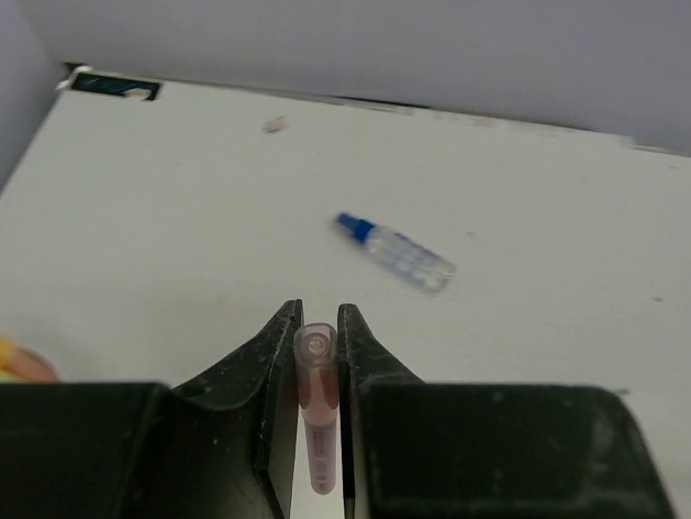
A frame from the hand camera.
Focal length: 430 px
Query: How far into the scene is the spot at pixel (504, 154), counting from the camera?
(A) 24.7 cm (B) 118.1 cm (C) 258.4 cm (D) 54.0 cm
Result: D
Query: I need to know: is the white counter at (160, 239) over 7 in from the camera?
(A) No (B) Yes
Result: B
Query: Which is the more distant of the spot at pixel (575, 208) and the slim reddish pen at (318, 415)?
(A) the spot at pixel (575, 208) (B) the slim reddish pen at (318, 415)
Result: A
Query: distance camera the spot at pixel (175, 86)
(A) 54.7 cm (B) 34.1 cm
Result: A
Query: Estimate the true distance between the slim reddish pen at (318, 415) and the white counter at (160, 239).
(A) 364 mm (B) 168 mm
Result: A
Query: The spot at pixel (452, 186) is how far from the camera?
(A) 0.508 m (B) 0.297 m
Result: A
